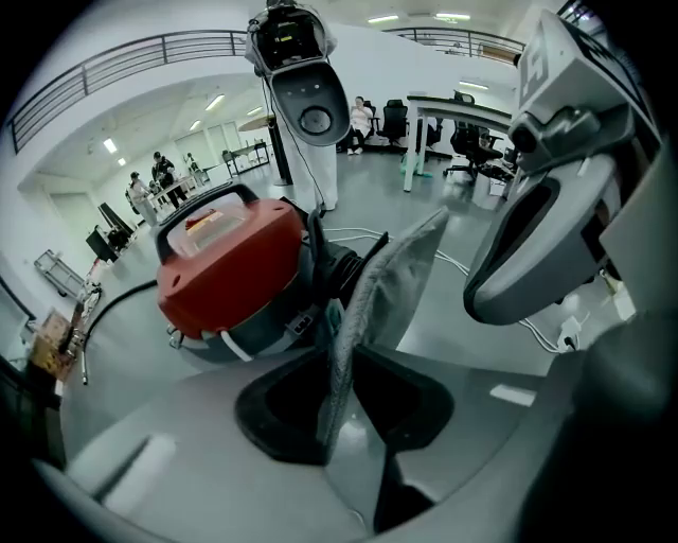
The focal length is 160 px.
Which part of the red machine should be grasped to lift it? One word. Handle
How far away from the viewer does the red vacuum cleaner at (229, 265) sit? The depth is 11.4 cm.
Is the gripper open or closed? The gripper's fingers look closed together.
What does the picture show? A fisheye view of a bright indoor workspace with a red and grey machine with a handle, robotic equipment, desks, office chairs and a few people in the background.
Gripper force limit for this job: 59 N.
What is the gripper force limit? The gripper force limit is 59 N.
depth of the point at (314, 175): Depth: 96.0 cm.
